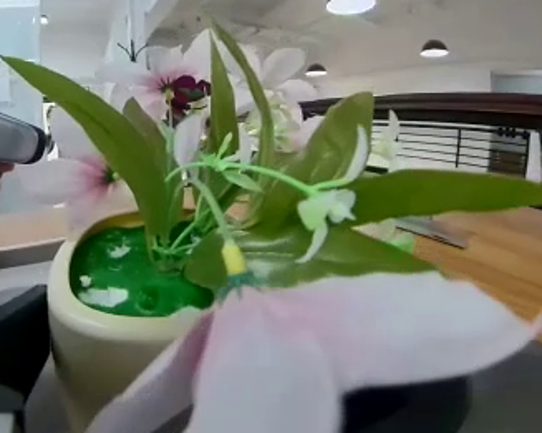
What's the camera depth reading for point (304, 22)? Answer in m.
5.43m
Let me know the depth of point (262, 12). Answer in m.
4.76m
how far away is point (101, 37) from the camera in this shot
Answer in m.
1.80m
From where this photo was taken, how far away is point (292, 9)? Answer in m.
4.75m
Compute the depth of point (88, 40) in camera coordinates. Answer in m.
1.72m
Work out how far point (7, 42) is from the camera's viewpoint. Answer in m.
1.08m
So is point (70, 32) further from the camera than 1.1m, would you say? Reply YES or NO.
YES
